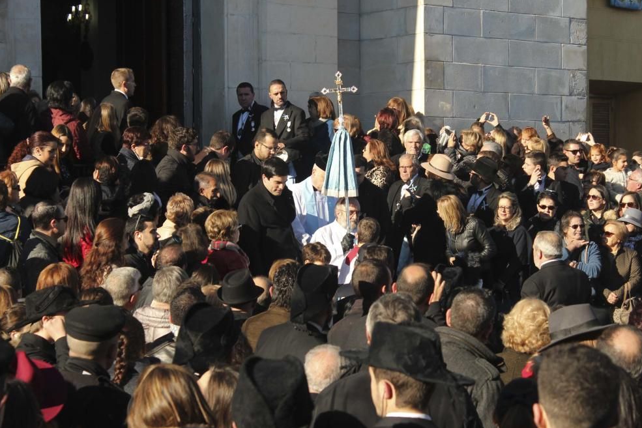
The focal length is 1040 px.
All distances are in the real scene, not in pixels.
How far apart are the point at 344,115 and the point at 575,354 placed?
28.1ft

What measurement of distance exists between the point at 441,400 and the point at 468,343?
0.88 meters

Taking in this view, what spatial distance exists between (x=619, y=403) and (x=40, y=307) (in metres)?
3.02

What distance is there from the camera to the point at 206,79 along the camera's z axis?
555 inches

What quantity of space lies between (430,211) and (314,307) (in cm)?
451

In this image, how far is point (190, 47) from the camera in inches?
559

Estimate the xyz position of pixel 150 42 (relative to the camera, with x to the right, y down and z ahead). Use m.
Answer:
(-2.46, -2.47, 14.95)

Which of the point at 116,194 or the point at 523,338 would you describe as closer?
the point at 523,338

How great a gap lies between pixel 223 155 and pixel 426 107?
5443 mm

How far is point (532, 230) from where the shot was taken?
10.7m

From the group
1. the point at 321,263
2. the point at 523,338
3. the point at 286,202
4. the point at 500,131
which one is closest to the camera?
the point at 523,338

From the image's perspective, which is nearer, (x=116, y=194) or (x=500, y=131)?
(x=116, y=194)

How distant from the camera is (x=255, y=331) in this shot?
6.24m

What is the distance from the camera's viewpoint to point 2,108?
1003 centimetres

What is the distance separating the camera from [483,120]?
13947 mm

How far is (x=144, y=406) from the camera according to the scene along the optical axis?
3.89 meters

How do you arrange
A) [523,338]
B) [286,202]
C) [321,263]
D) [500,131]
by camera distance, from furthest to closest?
[500,131], [286,202], [321,263], [523,338]

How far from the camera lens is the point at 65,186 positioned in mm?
9898

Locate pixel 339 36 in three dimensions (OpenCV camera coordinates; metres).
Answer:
(0.28, -2.70, 15.74)

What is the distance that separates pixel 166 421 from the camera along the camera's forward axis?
3.88 meters

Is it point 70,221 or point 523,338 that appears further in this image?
point 70,221

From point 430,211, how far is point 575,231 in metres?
1.38

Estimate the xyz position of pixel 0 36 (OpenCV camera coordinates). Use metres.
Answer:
(-3.77, -2.10, 12.21)
